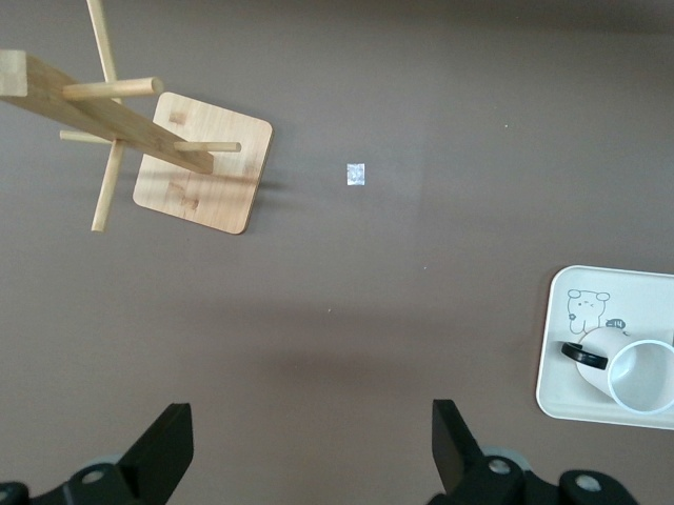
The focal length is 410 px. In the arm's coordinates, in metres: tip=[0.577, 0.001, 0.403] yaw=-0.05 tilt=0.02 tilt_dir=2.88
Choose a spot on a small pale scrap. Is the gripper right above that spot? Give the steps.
Small pale scrap: at (354, 168)
Where the gripper would land: (340, 277)
Gap right in the picture ~ 0.022 m
Gap up in the picture ~ 0.150 m
Picture right, in the arm's axes = (cos(yaw), sin(yaw)) = (cos(-0.05), sin(-0.05)) = (0.999, -0.050)
Picture up, in the arm's axes = (-sin(yaw), cos(yaw)) = (0.050, 0.999)
Move = gap right * picture right + gap up * picture up = 0.022 * (0.999, -0.050) + 0.150 * (0.050, 0.999) = (0.029, 0.149) m
Target = tip + move = (0.577, 0.001) + (0.029, 0.149) = (0.606, 0.150) m
Length of the move = sqrt(0.029**2 + 0.149**2) = 0.152 m
Lined up (within 0.02 m)? 0.152 >= 0.02, so no
